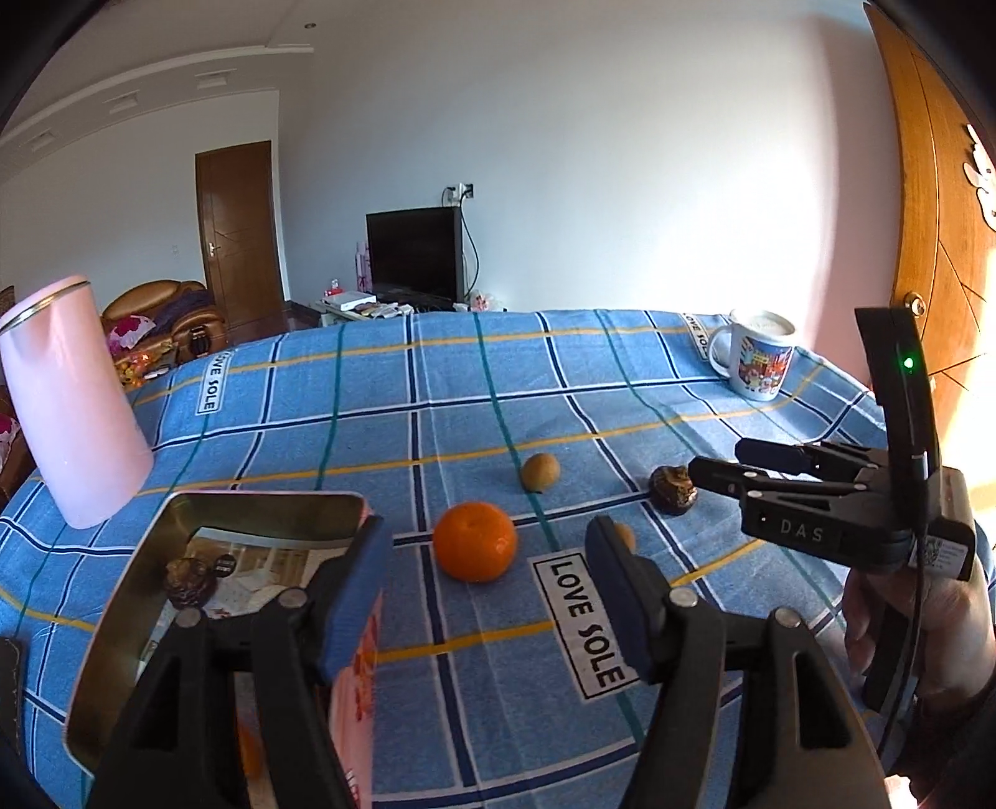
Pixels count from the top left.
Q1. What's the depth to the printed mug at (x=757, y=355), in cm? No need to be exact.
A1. 36 centimetres

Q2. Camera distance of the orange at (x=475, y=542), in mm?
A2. 190 millimetres

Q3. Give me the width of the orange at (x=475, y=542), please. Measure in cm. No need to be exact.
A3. 5 centimetres

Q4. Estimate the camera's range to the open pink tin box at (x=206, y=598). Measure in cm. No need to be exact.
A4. 16 centimetres

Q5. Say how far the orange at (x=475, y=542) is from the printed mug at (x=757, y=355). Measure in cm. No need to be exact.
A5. 39 centimetres

